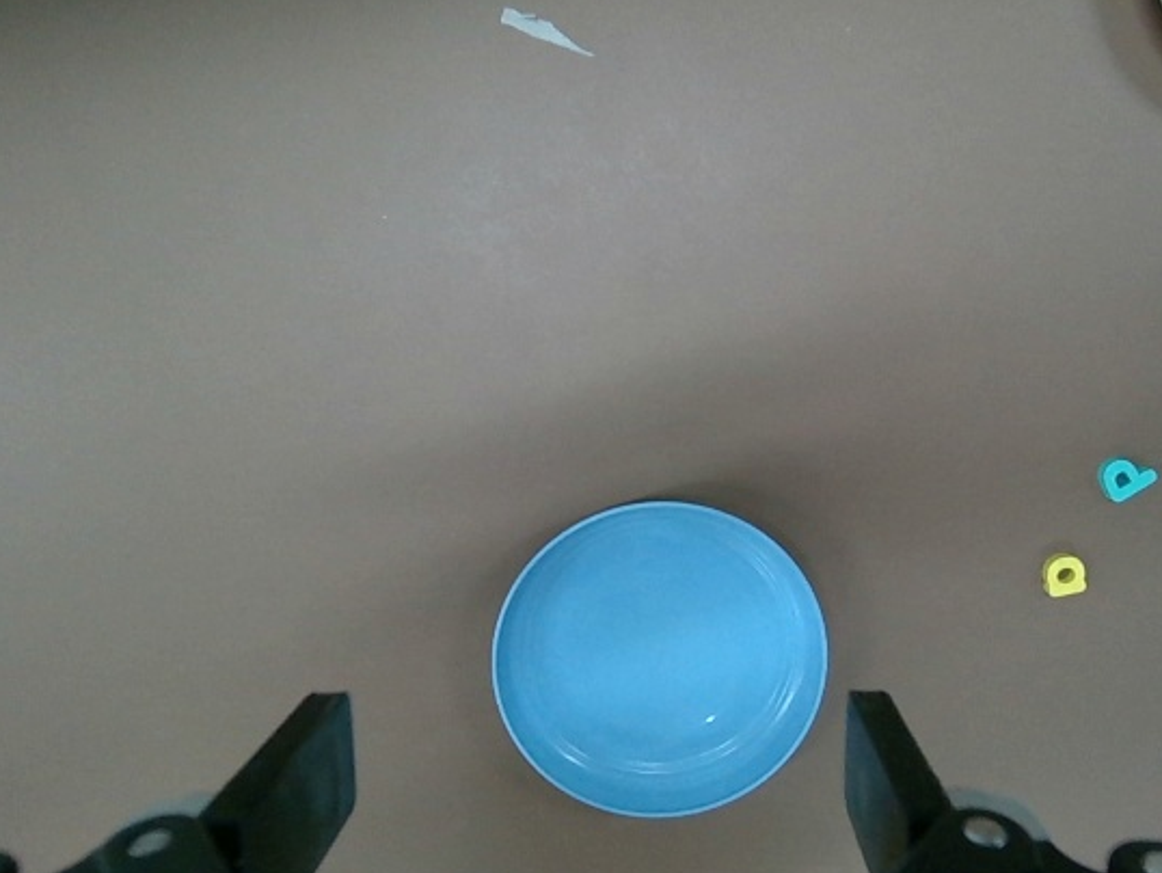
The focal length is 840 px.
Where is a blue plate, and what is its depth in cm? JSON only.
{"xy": [659, 634], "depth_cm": 50.9}
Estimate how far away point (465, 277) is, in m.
0.481
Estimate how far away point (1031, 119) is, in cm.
48.5
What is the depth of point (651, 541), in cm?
50.0
